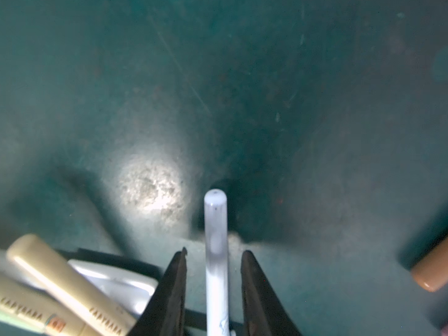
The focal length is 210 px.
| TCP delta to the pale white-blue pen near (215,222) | right 0.1 in / up 0.6 in / forward 0.3 in |
